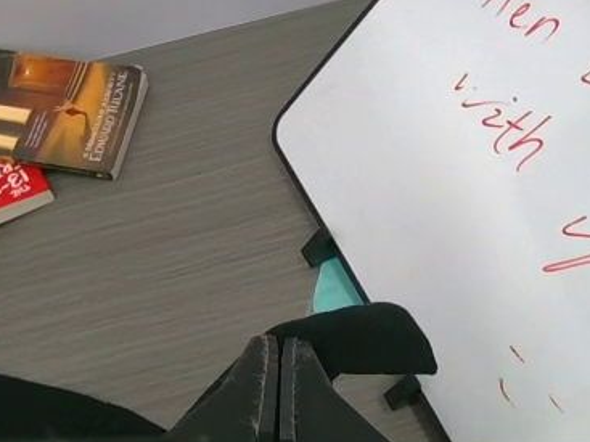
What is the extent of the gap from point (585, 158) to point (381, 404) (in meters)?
0.230

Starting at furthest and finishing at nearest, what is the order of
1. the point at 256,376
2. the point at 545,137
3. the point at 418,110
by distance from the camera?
the point at 418,110 → the point at 545,137 → the point at 256,376

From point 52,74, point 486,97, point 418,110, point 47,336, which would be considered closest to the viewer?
point 486,97

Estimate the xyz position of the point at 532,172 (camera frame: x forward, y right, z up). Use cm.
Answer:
(42.5, 15.9, 3.2)

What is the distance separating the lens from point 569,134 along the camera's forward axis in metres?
0.413

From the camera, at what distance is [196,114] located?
0.664 metres

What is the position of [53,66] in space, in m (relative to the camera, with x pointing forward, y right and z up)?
(0.675, -0.254, 0.161)

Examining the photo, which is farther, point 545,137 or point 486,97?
point 486,97

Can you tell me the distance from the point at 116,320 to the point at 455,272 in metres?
0.294

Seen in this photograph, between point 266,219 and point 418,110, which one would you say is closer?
point 418,110

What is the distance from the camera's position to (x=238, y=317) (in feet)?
1.756

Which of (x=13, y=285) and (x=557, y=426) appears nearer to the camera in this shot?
(x=557, y=426)

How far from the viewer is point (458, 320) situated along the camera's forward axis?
0.441 m

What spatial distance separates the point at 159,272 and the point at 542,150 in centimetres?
33.5

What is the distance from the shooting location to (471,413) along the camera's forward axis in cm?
42.4

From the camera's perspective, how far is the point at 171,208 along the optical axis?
1.987ft

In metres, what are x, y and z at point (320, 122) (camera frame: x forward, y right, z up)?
(0.563, 0.023, 0.085)

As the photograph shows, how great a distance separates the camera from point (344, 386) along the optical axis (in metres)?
0.494

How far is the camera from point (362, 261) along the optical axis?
0.507 meters

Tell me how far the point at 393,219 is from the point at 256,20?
0.345 m

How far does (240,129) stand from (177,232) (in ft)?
0.423

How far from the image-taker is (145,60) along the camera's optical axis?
71.7 cm

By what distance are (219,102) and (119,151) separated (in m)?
0.116
